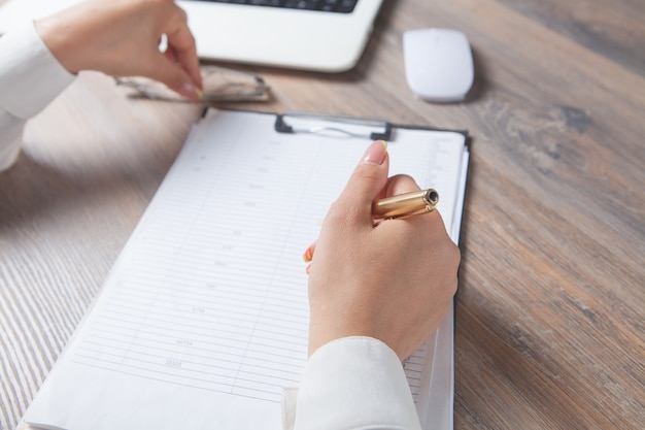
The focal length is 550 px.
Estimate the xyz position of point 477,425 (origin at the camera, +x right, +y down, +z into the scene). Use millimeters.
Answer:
(117, 159, 419)

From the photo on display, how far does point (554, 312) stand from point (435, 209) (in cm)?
14

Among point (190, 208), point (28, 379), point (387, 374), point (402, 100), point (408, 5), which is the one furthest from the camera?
point (408, 5)

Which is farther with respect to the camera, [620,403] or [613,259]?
[613,259]

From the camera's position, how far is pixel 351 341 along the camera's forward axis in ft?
1.30

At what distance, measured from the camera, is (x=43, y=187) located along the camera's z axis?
63 centimetres

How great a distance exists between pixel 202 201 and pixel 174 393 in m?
0.21

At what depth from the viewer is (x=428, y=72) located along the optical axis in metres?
0.68

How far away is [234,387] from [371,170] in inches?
8.2

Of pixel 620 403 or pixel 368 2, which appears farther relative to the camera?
pixel 368 2

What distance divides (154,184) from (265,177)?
13 centimetres

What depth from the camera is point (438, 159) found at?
1.94 feet

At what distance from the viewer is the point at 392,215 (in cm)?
45

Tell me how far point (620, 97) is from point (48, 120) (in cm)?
70

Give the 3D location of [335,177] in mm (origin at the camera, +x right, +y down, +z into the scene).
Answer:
(14, -39, 589)

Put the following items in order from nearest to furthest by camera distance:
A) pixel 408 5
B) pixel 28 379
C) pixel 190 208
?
1. pixel 28 379
2. pixel 190 208
3. pixel 408 5

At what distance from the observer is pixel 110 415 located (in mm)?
432

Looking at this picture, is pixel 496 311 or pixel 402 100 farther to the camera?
pixel 402 100

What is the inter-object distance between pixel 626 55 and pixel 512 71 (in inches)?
5.9

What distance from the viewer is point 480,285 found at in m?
0.50

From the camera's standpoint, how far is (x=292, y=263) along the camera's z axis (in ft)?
1.70

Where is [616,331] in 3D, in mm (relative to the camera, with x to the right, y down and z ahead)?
(246, 97, 464)

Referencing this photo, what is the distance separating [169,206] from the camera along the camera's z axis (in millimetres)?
583
